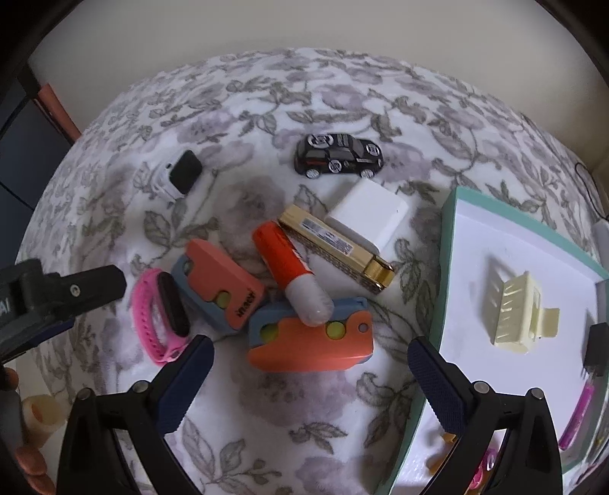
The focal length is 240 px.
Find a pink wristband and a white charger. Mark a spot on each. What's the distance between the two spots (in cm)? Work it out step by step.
Pink wristband: at (144, 294), depth ≈ 13.8 cm
White charger: at (369, 215), depth ≈ 13.7 cm
Offset in the image plane ≈ 16.3 cm
Depth offset = 13.8 − 13.7 = 0.1 cm
Straight-line distance = √(offset in the image plane² + depth offset²) = √(16.3² + 0.1²) = 16.3 cm
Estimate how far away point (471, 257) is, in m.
0.146
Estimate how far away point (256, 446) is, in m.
0.119
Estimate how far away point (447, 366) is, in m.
0.075
